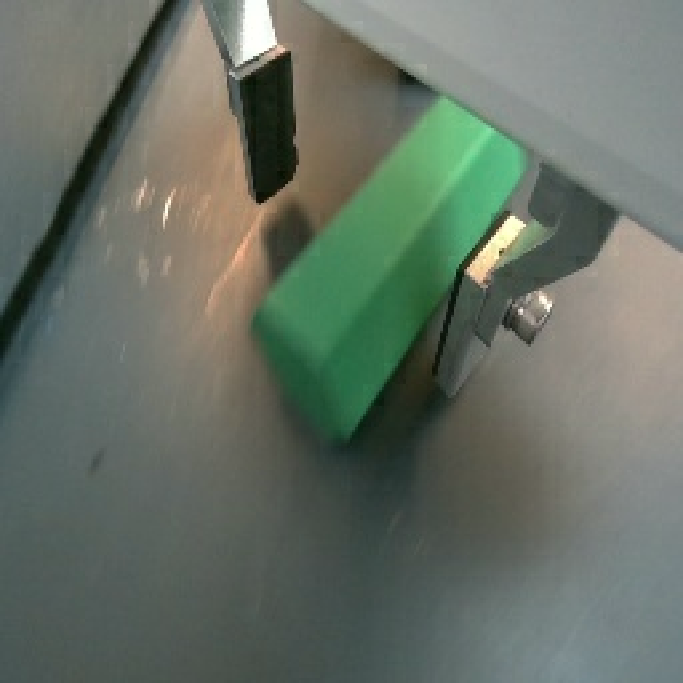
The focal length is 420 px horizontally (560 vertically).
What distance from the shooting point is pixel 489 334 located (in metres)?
0.12

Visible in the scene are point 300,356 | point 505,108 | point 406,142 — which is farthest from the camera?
point 406,142

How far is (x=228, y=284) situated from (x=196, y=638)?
0.299ft

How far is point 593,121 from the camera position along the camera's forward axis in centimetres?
6.0

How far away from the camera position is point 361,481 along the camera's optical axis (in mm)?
126

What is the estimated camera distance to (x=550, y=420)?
131mm

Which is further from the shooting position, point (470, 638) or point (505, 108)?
point (470, 638)

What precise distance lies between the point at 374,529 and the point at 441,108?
0.10 m

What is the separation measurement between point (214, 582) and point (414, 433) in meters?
0.07

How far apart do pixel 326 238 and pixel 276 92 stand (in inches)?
2.62

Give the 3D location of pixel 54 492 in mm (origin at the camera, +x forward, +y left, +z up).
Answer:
(129, 87, -35)

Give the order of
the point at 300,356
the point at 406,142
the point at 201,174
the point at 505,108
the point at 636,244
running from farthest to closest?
1. the point at 201,174
2. the point at 636,244
3. the point at 406,142
4. the point at 300,356
5. the point at 505,108

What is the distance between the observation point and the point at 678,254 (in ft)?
0.51

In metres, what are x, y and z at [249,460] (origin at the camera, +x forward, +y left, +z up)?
(0.130, 0.026, -0.028)

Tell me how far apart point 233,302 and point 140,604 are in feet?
0.26

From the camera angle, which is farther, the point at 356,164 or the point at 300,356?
the point at 356,164

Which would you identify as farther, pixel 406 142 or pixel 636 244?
pixel 636 244

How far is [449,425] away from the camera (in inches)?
5.20

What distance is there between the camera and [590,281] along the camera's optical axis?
0.501ft

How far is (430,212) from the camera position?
121mm

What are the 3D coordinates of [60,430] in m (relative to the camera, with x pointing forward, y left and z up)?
(0.138, 0.091, -0.022)

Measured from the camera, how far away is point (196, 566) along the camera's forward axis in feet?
0.39

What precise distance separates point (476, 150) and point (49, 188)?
16.6 cm
